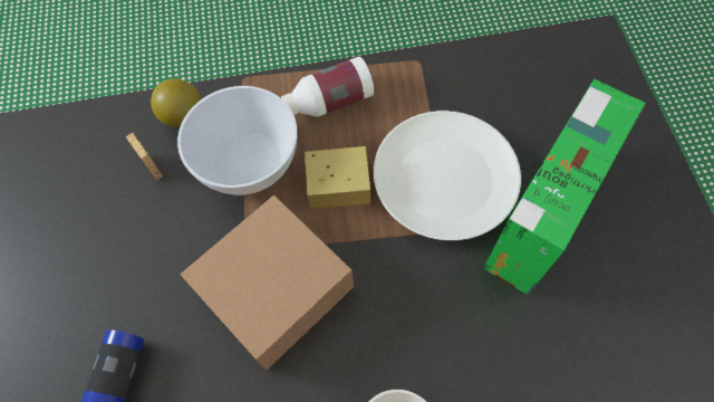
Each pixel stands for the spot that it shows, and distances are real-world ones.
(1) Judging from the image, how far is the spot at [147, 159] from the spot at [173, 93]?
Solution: Roughly 0.097 m
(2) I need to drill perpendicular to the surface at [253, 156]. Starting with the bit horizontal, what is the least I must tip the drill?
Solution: Roughly 90°
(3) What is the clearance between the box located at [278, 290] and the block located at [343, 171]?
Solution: Roughly 0.034 m
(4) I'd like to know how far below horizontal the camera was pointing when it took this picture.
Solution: Roughly 64°
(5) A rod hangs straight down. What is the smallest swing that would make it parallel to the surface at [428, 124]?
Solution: Roughly 60°
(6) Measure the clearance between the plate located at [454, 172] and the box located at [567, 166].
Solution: Roughly 0.007 m
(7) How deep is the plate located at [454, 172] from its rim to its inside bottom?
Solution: Roughly 0.018 m
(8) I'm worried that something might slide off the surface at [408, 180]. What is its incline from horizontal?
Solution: Roughly 0°
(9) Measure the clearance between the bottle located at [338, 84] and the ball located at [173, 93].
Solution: Roughly 0.112 m
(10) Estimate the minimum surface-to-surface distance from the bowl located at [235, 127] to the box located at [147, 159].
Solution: Roughly 0.044 m
